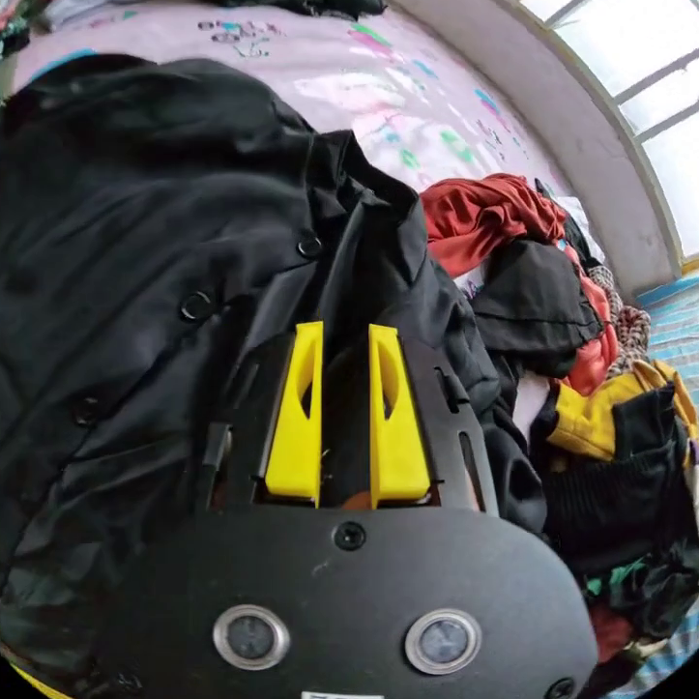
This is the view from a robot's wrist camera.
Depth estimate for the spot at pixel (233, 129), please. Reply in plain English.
Roughly 20.8 cm.
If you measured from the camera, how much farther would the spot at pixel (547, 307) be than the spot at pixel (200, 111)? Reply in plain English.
The spot at pixel (547, 307) is 19.3 cm farther back.
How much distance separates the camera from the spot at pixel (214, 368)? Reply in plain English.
The spot at pixel (214, 368) sits about 19.1 cm away.
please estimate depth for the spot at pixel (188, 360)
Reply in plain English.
Roughly 18.0 cm from the viewpoint.
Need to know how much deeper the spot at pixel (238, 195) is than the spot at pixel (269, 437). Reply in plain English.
About 15.2 cm further away.
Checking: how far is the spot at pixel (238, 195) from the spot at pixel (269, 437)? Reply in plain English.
Approximately 24.3 cm.
